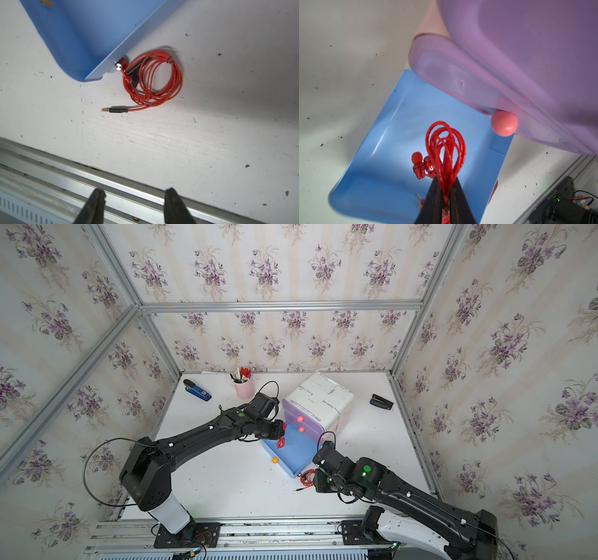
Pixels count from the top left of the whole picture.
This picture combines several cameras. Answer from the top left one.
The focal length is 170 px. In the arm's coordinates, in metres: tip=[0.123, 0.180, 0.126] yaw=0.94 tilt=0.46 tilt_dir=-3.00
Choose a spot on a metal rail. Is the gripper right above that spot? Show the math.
Metal rail: at (69, 168)
Spot straight below the gripper: (165, 130)
Offset right in the picture ≈ -0.143 m
Offset up in the picture ≈ -0.071 m
Picture right, in the arm's axes = (cos(yaw), sin(yaw)) = (cos(0.94), sin(0.94)) = (0.590, 0.808)
Picture up, in the arm's axes = (-sin(yaw), cos(yaw)) = (-0.808, 0.590)
Move = offset right · picture right + offset up · picture up = -0.143 · (0.590, 0.808) + (-0.071) · (-0.808, 0.590) = (-0.027, -0.157) m
Goal = tip + move = (0.123, 0.180) + (-0.027, -0.157) = (0.096, 0.023) m
Distance to move = √((-0.027)² + (-0.157)²) = 0.159 m
Lined up (within 0.02 m)? 0.159 ≥ 0.02, so no
